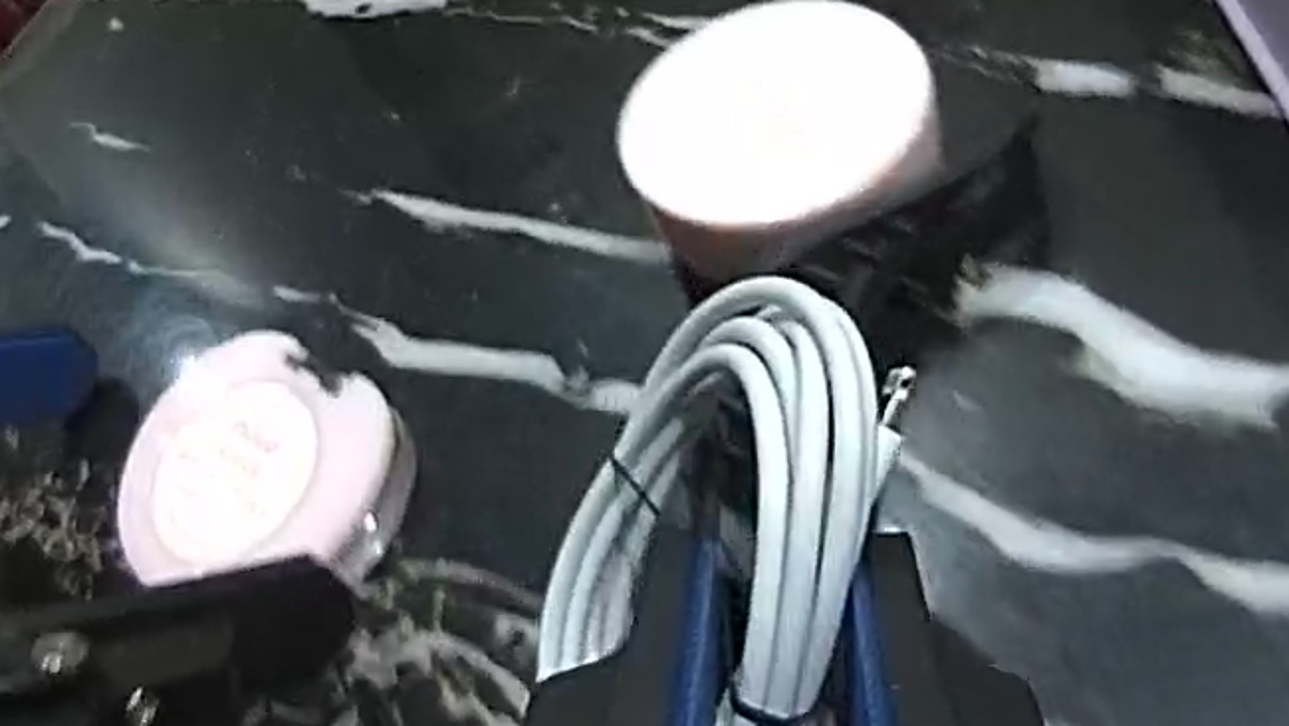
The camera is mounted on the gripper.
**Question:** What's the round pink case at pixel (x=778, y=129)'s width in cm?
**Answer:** 5.0

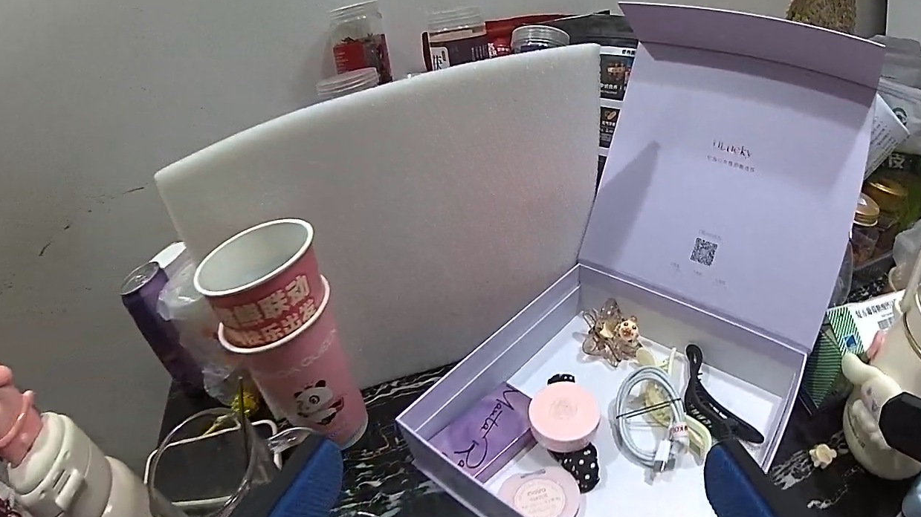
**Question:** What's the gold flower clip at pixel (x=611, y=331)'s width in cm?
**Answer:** 4.4

